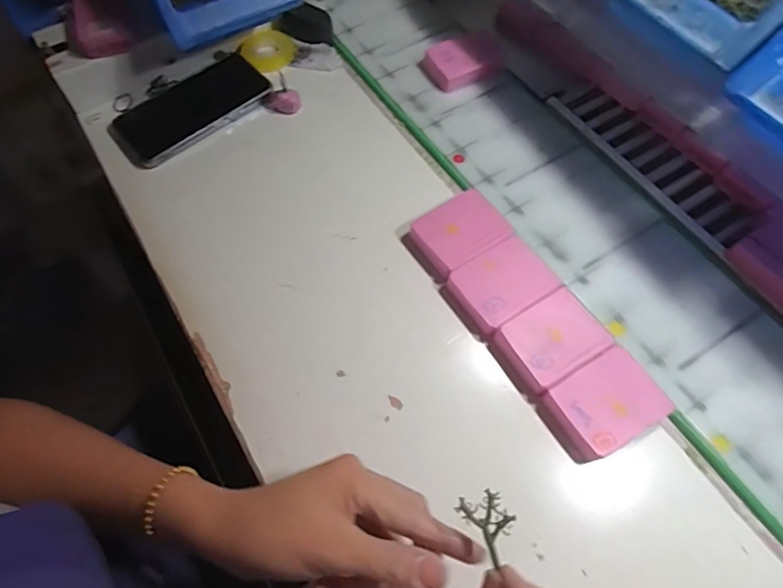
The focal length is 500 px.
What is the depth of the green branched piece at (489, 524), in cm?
26.0
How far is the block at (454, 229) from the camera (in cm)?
40.6
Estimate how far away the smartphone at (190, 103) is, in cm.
48.8
